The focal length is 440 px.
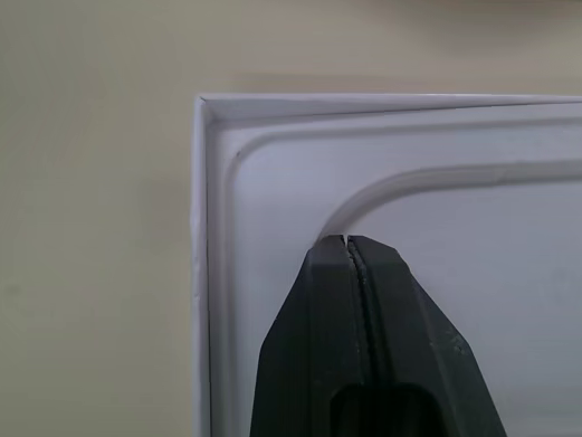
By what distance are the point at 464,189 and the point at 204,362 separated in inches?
2.86

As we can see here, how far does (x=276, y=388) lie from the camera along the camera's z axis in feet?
0.200

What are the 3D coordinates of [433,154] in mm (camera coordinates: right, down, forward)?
(36, -16, 109)

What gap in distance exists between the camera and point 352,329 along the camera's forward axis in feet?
0.213

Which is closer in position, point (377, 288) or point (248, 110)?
point (377, 288)

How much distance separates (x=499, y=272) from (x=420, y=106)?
44mm

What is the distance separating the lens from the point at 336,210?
0.105 meters

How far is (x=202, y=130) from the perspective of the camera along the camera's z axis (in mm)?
99

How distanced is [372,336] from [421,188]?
0.176 feet

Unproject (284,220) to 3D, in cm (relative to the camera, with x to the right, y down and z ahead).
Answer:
(-0.1, 0.1, 10.2)

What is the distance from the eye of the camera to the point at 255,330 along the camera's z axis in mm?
93

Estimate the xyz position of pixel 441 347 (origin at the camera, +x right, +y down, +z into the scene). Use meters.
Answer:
(0.022, 0.018, 0.062)

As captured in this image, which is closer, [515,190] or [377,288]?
[377,288]

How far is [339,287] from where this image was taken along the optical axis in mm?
72

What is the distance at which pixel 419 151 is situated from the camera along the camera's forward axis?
0.356 ft

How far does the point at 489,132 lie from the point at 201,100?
0.071 metres

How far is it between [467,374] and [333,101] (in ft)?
0.218

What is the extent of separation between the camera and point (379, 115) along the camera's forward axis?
0.108 meters

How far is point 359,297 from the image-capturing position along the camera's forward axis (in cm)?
7.1

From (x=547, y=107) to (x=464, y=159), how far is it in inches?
1.06
